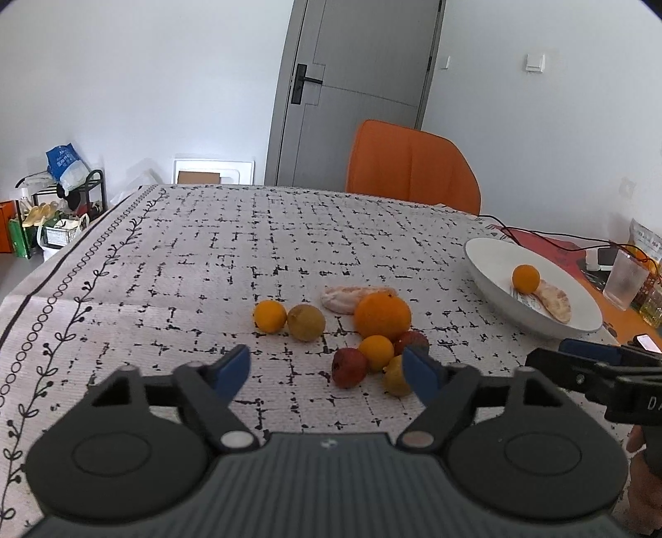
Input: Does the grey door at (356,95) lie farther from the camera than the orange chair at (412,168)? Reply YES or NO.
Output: YES
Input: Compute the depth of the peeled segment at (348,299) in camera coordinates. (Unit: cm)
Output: 24.8 cm
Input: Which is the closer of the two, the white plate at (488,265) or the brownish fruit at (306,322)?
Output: The brownish fruit
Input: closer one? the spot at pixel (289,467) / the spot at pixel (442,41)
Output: The spot at pixel (289,467)
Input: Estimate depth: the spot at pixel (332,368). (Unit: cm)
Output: 18.6 cm
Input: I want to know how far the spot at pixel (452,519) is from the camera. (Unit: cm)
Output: 3.6 cm
